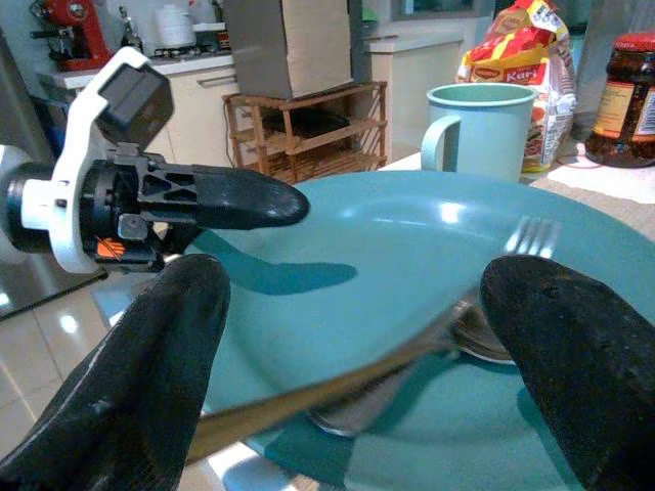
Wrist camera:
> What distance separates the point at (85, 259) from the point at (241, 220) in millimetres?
Roughly 76 millimeters.
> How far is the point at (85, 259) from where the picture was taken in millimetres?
Roughly 190 millimeters.
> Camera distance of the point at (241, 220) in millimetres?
Roughly 182 millimeters.
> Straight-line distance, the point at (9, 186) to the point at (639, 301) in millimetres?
Roughly 272 millimeters.
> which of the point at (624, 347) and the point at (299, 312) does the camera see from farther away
The point at (299, 312).
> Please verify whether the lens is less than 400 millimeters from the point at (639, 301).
Yes.
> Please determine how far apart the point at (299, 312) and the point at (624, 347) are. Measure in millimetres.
Roughly 159 millimeters.
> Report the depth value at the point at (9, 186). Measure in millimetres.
Roughly 182 millimeters.
